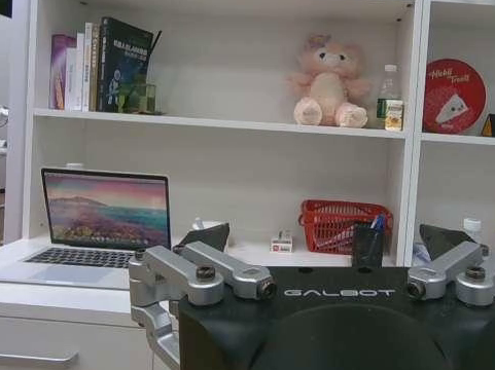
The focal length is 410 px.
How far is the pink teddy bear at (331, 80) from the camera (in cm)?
114.7
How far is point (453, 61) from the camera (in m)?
1.152
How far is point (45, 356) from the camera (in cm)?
70.5
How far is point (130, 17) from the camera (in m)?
1.237
